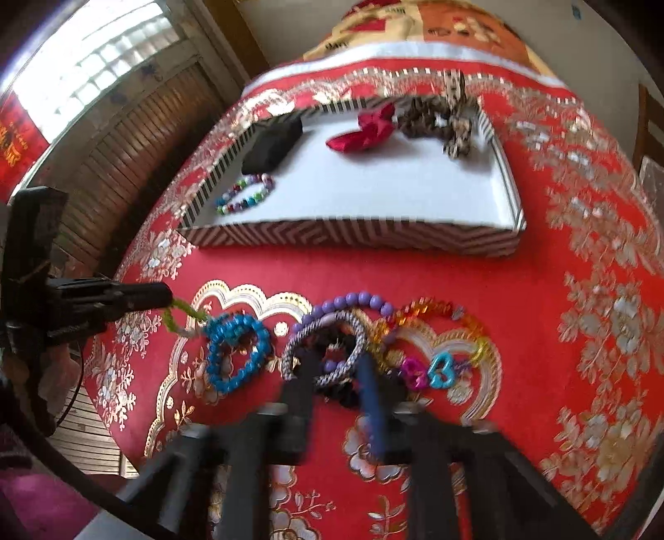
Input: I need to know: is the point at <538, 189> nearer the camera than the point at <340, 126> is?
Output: Yes
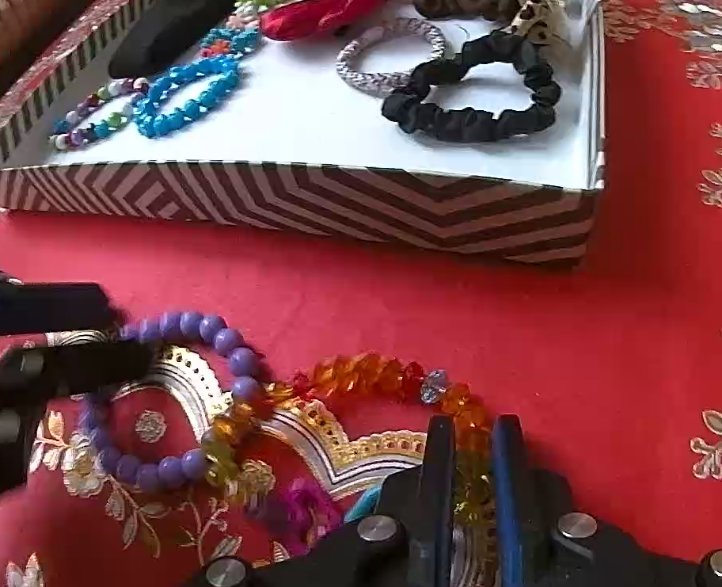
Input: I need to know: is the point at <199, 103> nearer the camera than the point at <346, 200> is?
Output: No
